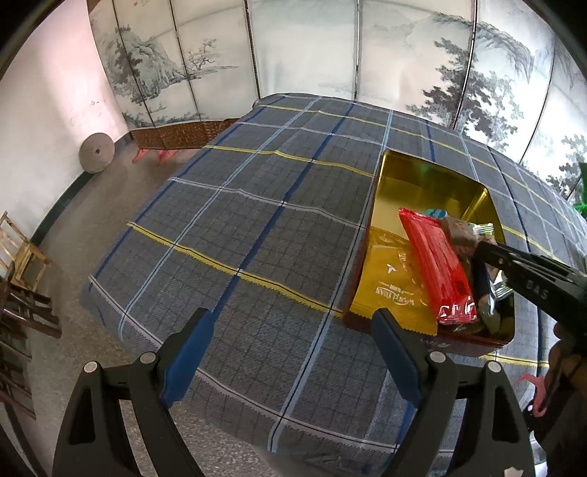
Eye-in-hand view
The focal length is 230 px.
The spot at pixel [469, 201] or the spot at pixel [219, 345], which one's closer?
the spot at pixel [219, 345]
Roughly how far is the spot at pixel [469, 201] from the spot at pixel [259, 365] in the actual scene? In m, please.
around 0.361 m
Depth of the spot at pixel [310, 196] from the viewer? In m, please.
around 0.294 m
Estimate the real-world distance between the spot at pixel [219, 345] and the spot at pixel [278, 258]. In m, please.
around 0.109 m
I'd like the distance from the camera to the spot at pixel [259, 365]. In m, please.
around 0.175 m
If I'm looking through this camera, how far away is the spot at pixel [369, 277]? In m, please.
around 0.160 m
